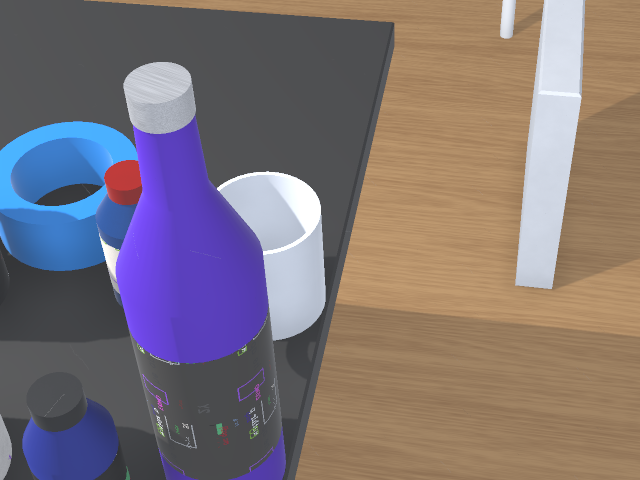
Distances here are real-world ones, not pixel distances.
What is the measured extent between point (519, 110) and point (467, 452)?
0.84 metres

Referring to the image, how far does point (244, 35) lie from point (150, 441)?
44.3 centimetres

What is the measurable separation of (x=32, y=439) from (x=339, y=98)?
0.46 metres

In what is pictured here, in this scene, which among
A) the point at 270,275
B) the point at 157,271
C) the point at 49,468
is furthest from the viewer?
the point at 270,275

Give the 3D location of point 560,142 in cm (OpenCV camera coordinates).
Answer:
(36.6, -14.9, 173.8)

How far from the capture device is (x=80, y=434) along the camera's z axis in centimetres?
61.3

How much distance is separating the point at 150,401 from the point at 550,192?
1.28 m

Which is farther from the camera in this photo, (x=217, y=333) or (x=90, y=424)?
(x=90, y=424)

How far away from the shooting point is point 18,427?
2.444 feet

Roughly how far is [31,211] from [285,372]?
22.0 centimetres

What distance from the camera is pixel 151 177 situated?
0.53 meters

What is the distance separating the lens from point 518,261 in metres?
1.94

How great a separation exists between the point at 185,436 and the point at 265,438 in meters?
0.05

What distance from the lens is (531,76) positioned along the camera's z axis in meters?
2.39

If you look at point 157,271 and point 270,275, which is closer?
point 157,271

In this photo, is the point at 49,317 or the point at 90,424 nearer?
the point at 90,424

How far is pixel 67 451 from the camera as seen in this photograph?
24.10 inches

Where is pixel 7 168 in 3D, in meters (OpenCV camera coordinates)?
(-0.233, -0.053, 0.852)

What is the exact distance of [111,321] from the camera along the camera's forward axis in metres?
0.81

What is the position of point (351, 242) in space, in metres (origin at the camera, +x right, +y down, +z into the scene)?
(0.057, 0.005, 2.075)

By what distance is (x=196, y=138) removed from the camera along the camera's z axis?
522 millimetres

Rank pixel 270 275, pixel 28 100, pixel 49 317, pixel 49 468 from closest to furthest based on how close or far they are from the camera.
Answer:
pixel 49 468, pixel 270 275, pixel 49 317, pixel 28 100

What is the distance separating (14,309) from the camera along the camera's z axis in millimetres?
817
